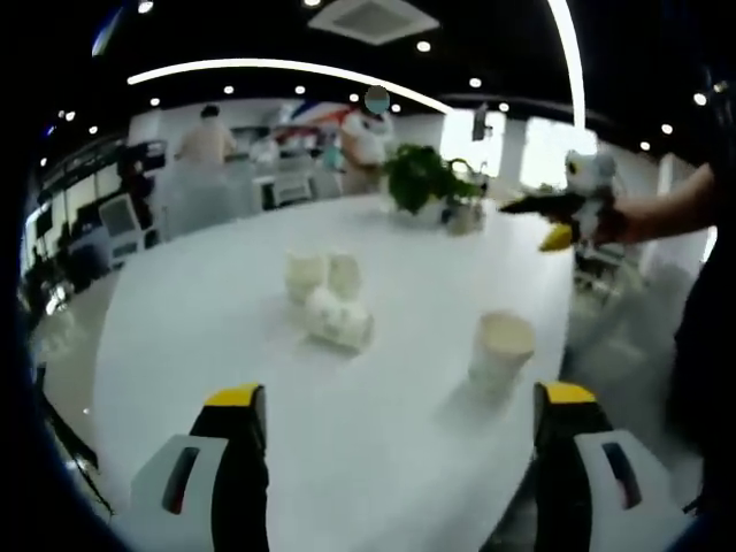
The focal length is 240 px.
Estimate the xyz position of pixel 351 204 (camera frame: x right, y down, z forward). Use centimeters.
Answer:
(-21.3, -40.7, 121.1)

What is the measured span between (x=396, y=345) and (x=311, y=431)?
174mm

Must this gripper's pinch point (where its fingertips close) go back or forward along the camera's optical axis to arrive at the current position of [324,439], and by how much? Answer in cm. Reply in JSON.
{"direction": "forward", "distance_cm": 8.5}

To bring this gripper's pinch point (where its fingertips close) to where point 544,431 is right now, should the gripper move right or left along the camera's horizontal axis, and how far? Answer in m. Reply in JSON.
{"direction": "right", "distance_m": 0.060}

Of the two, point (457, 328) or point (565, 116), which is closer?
point (457, 328)

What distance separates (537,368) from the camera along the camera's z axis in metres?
0.31

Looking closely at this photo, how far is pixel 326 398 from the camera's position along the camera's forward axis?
257 millimetres

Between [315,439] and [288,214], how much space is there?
3.231 feet

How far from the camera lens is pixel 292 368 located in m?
0.29

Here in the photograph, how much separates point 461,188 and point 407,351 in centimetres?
65.3

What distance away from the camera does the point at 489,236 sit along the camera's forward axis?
0.88 meters

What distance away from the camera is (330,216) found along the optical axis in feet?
3.15

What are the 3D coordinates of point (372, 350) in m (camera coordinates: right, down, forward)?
(-0.029, 0.094, 0.334)

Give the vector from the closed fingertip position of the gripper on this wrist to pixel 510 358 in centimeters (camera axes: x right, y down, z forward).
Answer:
(11.7, 2.3, 8.8)

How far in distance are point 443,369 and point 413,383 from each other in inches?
1.89

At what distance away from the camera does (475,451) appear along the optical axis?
0.20 metres

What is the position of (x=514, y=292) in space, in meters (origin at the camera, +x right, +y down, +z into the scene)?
(0.275, 0.022, 0.504)

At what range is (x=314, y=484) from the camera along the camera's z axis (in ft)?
0.53

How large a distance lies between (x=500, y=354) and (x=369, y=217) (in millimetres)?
840

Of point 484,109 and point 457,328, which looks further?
point 484,109

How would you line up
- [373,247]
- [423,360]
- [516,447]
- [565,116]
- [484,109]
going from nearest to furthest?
[516,447] → [423,360] → [373,247] → [484,109] → [565,116]

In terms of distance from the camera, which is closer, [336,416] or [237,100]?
[336,416]

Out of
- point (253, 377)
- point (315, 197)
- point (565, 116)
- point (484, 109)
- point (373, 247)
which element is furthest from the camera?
point (565, 116)

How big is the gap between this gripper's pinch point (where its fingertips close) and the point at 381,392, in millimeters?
168

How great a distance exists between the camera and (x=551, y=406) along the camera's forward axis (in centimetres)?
7.4

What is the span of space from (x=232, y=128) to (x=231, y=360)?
5101mm

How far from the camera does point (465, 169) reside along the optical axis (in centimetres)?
79.2
